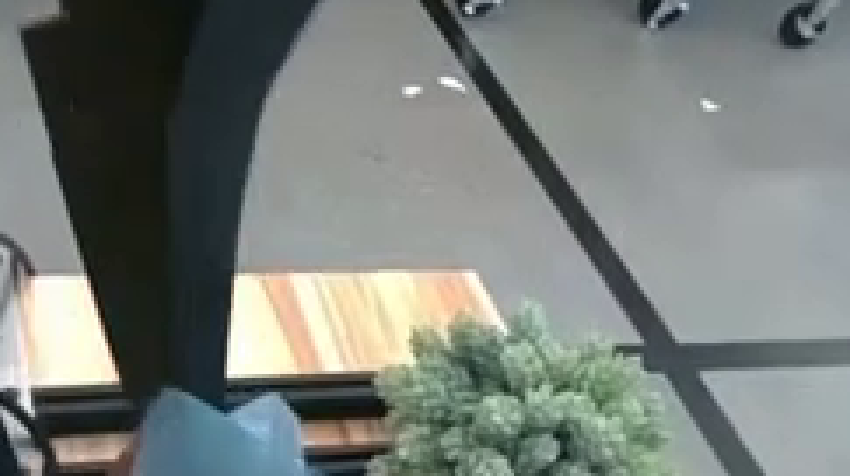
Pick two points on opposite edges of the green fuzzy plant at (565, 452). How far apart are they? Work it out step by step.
Actual size: about 14.0 cm
Endpoints: (386, 428), (674, 468)
Apparent size = sqrt((674 - 386)^2 + (468 - 428)^2) = 291 px
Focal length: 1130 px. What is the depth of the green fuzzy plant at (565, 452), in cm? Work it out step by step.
Distance from the camera = focal length * actual size / apparent size = 1130 * 14.0 / 291 = 54.4 cm
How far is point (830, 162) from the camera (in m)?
2.704
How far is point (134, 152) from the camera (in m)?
0.160
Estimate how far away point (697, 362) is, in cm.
205.9
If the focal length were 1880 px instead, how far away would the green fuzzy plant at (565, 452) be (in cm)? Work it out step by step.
Distance from the camera = focal length * actual size / apparent size = 1880 * 14.0 / 291 = 90.4 cm
